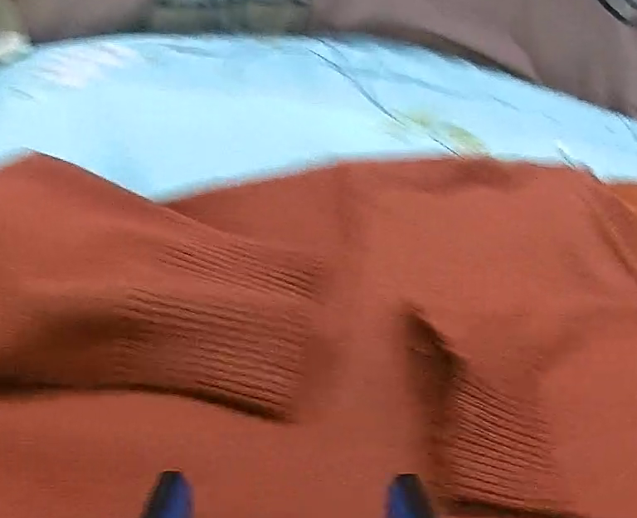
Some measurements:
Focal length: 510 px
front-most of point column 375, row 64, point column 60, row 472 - Point column 60, row 472.
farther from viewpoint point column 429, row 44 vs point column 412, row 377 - Point column 429, row 44.
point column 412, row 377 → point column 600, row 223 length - 0.164 m.
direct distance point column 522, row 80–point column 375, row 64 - 0.131 m.
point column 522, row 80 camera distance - 0.387 m.
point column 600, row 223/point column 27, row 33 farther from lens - Point column 27, row 33.
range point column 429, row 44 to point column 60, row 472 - 0.376 m.
